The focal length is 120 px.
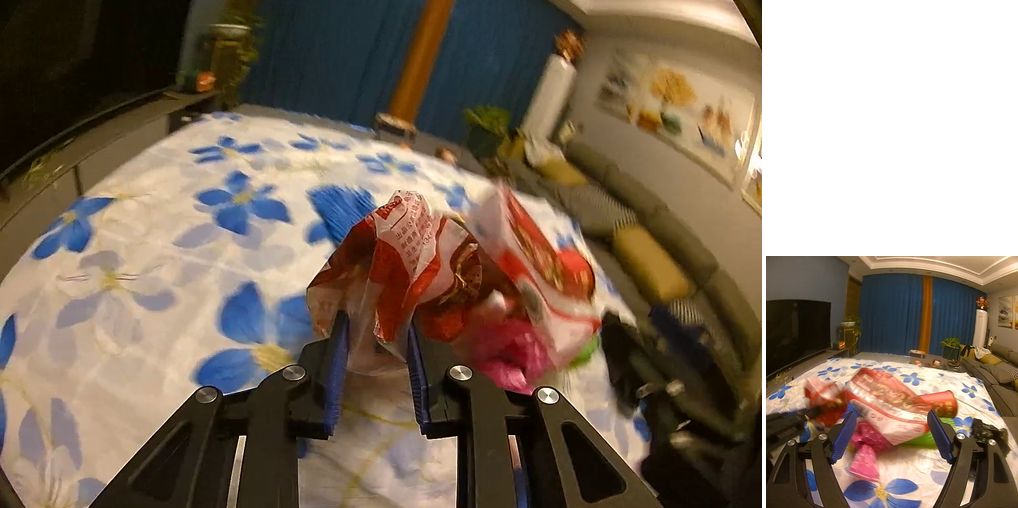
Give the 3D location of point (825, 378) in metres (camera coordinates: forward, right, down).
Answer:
(0.408, -0.252, -0.012)

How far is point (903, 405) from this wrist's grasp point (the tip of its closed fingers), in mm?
74

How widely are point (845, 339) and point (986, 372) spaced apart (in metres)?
2.60

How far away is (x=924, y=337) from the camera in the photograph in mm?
2931

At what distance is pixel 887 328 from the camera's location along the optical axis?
3.05m

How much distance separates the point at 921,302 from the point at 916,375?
9.860ft

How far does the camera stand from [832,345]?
1920 mm

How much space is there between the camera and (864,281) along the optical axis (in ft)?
8.24

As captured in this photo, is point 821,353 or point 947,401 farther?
point 821,353

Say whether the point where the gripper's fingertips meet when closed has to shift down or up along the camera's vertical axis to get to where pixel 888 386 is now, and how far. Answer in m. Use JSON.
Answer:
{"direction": "up", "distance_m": 0.029}

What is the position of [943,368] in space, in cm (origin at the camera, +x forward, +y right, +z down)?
(110.4, 50.5, -13.9)

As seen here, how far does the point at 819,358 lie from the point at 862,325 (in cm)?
206.8

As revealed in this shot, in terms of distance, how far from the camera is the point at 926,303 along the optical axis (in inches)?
100.46

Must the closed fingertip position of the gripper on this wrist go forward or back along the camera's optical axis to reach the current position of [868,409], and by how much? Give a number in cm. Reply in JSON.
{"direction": "forward", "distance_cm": 4.0}

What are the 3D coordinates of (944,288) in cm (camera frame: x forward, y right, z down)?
(225.5, 140.5, -250.8)

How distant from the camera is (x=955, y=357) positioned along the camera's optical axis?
1.19m

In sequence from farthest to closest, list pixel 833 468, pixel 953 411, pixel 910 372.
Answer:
pixel 910 372, pixel 953 411, pixel 833 468

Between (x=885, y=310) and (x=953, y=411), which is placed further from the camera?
(x=885, y=310)

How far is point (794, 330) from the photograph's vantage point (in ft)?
3.32

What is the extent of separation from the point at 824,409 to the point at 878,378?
10.9cm

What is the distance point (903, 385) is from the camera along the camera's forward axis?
22.8 centimetres

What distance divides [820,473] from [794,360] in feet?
5.40

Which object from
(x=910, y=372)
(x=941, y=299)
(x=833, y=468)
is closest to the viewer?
(x=833, y=468)

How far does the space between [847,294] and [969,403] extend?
3.11 meters

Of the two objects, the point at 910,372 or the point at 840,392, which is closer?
the point at 840,392

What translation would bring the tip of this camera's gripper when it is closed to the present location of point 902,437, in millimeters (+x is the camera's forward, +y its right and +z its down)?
(33, 15, 43)

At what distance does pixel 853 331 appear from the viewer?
2.11 m
